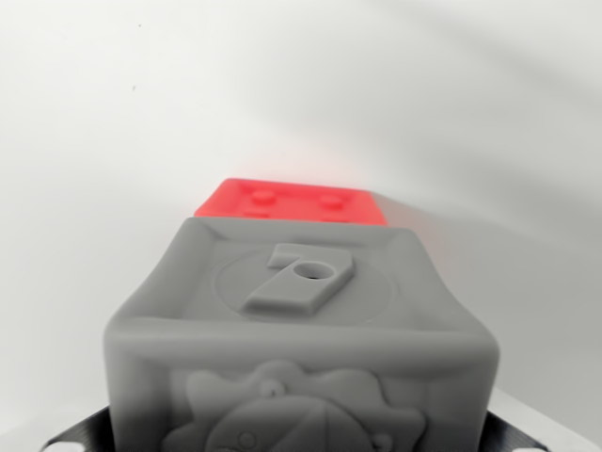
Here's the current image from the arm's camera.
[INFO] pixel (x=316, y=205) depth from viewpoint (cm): 15
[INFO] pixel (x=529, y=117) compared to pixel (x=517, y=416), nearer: pixel (x=517, y=416)
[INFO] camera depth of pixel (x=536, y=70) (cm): 16
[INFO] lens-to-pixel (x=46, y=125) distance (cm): 17
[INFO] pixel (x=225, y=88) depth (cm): 16
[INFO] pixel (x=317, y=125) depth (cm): 17
